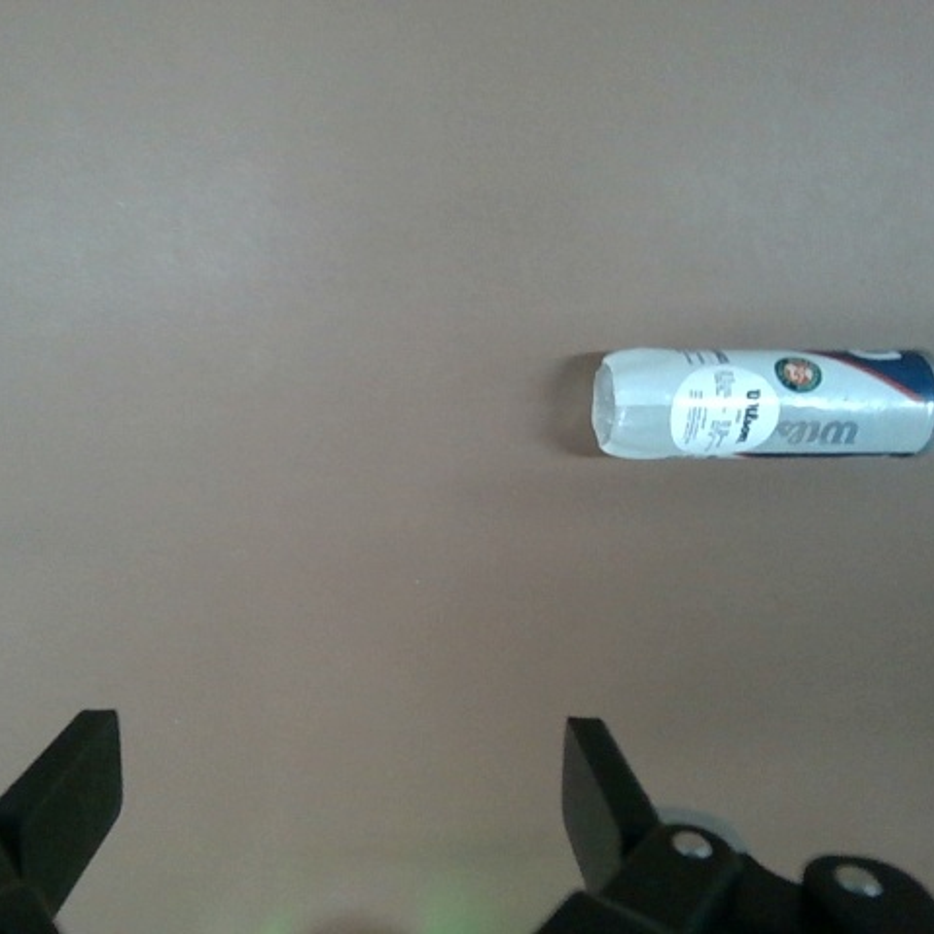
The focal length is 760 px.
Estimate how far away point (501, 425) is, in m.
0.559
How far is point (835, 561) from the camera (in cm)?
58.3
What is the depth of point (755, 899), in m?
0.100
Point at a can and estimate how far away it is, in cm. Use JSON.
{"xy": [664, 403], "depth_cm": 48.3}
